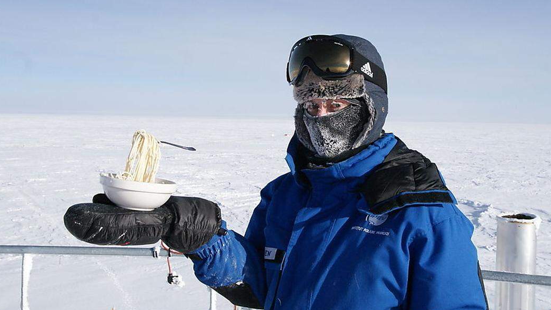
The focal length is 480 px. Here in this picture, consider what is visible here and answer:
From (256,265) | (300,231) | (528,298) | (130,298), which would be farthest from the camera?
(130,298)

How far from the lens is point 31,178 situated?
1226 centimetres

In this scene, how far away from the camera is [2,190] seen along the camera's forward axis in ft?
34.9

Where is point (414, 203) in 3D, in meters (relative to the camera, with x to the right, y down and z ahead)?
(0.38, 0.13, 1.30)

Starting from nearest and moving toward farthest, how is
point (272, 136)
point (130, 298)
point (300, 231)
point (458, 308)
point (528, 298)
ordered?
point (458, 308), point (300, 231), point (528, 298), point (130, 298), point (272, 136)

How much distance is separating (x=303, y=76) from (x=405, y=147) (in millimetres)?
455

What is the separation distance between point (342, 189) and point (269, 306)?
0.49 m

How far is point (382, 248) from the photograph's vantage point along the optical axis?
1325 millimetres

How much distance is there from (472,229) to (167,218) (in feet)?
3.10

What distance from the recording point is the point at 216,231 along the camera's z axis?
1.67 meters

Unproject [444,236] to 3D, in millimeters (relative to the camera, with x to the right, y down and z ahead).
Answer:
(453, 218, 1264)

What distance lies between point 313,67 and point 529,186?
40.7ft

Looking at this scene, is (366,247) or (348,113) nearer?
(366,247)

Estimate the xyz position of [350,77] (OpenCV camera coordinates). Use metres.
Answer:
(0.26, -0.27, 1.62)

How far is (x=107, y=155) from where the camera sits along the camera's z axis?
17.8 m

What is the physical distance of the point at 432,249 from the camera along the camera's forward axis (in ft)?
4.15

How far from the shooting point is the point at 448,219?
1296 mm

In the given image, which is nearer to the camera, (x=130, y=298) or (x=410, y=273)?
(x=410, y=273)

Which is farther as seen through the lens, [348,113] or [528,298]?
[528,298]

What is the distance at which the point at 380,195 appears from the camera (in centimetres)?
135

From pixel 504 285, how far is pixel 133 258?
511cm

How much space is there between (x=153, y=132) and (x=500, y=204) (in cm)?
2875

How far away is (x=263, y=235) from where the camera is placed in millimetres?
1887
